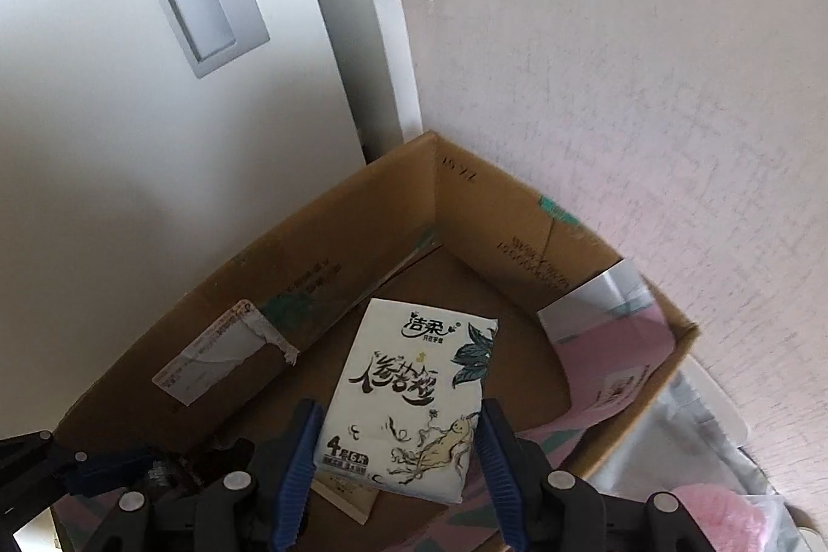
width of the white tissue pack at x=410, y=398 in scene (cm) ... 4.4
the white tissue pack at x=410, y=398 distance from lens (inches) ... 4.3
